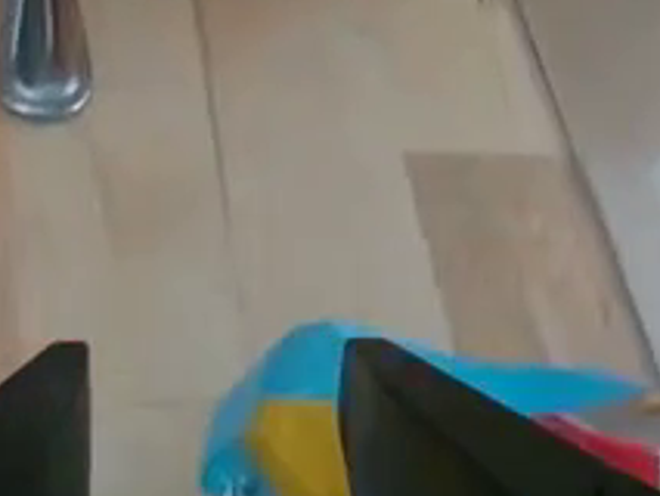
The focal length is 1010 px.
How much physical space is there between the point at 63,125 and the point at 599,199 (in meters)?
0.12

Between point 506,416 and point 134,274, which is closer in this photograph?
point 506,416

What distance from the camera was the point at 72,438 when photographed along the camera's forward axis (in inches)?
3.30

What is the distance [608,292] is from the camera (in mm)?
234

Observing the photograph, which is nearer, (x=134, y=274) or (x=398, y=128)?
(x=134, y=274)

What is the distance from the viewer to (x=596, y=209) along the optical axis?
0.24 m

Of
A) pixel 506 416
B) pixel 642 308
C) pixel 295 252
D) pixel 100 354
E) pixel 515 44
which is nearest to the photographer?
pixel 506 416

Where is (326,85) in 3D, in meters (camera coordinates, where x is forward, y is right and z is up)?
(0.233, -0.002, 0.037)

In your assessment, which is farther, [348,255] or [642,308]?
[642,308]

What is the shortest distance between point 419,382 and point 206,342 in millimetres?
102

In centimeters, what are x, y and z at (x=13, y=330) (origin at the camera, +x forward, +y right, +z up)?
(18.0, -5.9, -1.5)

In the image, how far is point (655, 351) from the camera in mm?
231

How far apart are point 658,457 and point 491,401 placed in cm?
6.4

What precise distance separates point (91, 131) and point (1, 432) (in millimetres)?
136

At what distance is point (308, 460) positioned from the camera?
5.52 inches

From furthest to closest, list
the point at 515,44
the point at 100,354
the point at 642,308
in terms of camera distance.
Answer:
the point at 515,44, the point at 642,308, the point at 100,354

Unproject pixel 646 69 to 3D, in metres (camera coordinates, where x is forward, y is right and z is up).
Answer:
(0.272, 0.078, 0.046)

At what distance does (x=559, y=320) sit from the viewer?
8.89 inches

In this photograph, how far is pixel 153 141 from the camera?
21.0cm

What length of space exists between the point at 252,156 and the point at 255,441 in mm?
89

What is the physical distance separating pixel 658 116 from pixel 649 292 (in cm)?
5.1

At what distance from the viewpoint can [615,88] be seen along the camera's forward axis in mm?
265

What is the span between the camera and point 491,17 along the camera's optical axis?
0.26 m
